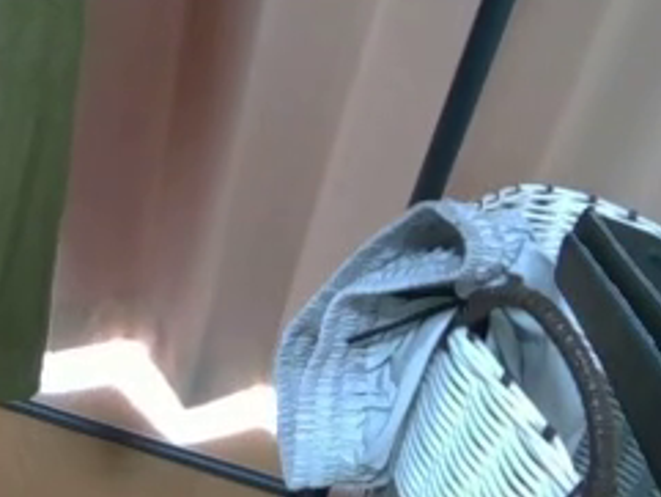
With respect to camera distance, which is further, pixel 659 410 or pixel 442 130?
pixel 442 130

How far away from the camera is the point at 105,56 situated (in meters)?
0.875

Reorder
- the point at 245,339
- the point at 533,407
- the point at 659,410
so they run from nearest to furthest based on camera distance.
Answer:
the point at 659,410
the point at 533,407
the point at 245,339

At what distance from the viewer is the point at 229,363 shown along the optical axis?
1055 mm

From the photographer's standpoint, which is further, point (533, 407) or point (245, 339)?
point (245, 339)

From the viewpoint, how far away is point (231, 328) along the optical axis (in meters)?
1.046

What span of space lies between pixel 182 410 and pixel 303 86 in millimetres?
399

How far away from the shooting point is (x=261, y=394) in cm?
105.6

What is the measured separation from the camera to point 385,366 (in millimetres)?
559

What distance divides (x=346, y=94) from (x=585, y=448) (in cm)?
52.2

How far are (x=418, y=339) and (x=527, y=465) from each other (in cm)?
9.8

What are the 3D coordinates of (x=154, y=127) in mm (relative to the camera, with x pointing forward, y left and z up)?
(927, 185, 127)

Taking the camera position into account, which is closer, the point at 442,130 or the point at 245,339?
the point at 442,130

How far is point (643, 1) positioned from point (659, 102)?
0.107 meters

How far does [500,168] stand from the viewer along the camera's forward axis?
0.944m

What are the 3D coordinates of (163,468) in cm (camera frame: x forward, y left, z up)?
(94.3, 18.1, -23.8)

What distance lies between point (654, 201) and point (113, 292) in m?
0.594

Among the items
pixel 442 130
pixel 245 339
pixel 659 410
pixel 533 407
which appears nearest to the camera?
pixel 659 410

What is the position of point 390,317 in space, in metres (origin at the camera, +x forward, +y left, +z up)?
(0.542, -0.034, -0.041)

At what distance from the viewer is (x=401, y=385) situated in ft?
1.785

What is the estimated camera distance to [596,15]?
0.861 meters

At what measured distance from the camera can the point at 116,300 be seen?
104.6 cm

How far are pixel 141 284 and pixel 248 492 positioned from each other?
273 mm
